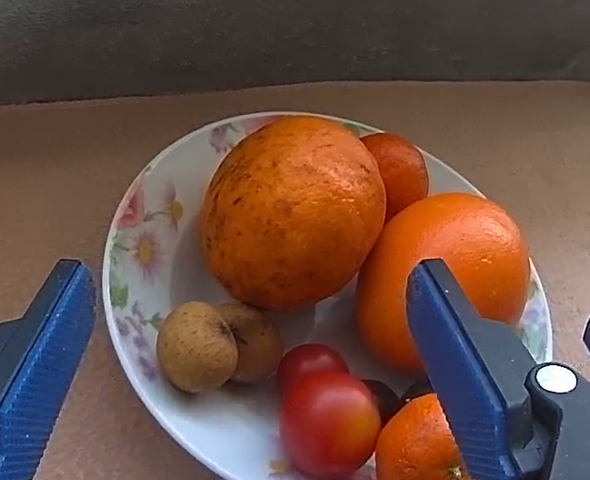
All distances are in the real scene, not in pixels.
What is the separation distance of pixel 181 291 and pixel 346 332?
67 mm

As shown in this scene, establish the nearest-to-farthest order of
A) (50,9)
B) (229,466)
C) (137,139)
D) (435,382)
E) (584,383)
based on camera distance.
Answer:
(584,383)
(435,382)
(229,466)
(50,9)
(137,139)

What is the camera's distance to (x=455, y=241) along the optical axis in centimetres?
18.7

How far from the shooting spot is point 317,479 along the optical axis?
0.539 ft

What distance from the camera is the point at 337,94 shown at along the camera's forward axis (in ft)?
0.985

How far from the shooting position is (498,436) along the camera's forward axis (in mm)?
77

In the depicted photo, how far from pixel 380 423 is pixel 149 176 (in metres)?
0.122

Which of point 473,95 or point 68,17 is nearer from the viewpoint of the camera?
point 68,17

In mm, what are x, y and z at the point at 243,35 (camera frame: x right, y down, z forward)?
(-22, -90, 234)

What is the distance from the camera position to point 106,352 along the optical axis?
193mm

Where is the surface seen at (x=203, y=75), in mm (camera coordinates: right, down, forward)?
(-42, -76, 248)

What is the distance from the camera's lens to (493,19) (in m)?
0.305

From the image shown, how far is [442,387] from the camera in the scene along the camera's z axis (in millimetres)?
100

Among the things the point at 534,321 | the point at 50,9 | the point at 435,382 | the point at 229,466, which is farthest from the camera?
the point at 534,321

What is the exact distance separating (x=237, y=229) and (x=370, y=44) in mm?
154

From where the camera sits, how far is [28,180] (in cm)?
22.0

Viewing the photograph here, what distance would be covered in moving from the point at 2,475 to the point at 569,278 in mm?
288

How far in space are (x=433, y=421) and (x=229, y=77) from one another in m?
0.184

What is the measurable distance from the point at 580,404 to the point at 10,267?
196mm

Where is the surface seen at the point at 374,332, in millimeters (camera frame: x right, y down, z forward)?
(28, 33, 196)

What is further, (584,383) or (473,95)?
(473,95)

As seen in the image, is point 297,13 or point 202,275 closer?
point 202,275

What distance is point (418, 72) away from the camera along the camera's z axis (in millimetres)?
324
